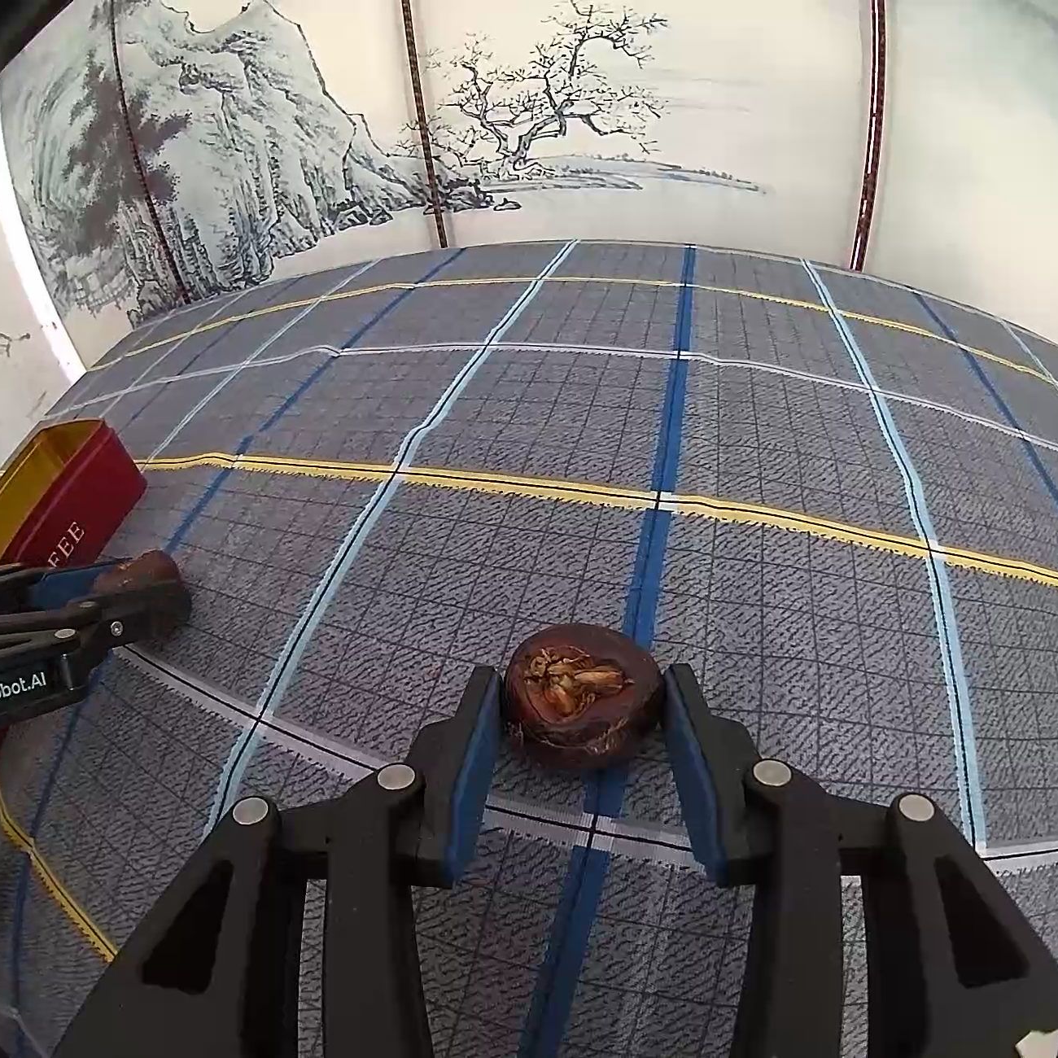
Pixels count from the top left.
how wide would u say the dark brown fruit at pixel (583,688) is
Tell me briefly.
35 mm, roughly.

